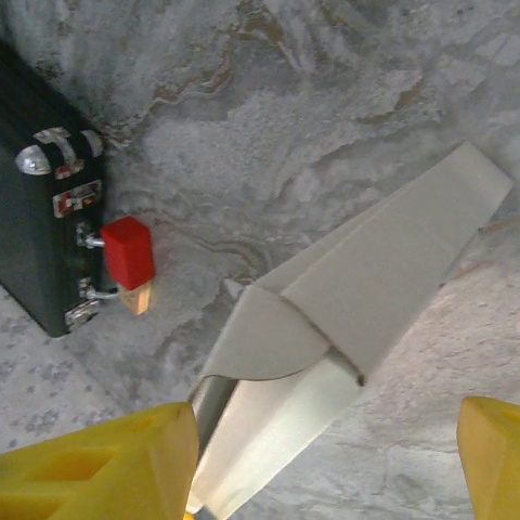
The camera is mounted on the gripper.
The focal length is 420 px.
### Which is closest to the camera between the paper box at column 308, row 333 and the red block at column 128, row 237?
A: the red block
B: the paper box
B

### gripper aperture needed for the red block at column 128, row 237 in centimetres?
4 cm.

### So how long's the red block at column 128, row 237?
A: 21 cm
B: 37 cm
C: 12 cm
D: 6 cm
D

### Work out how far the black case at column 38, row 154 is from the camera's viewpoint.
A: 9 cm
B: 58 cm
C: 16 cm
D: 31 cm
D

### need distance the paper box at column 308, row 333 to the red block at column 128, row 237
A: 66 cm
B: 32 cm
C: 15 cm
D: 139 cm
B

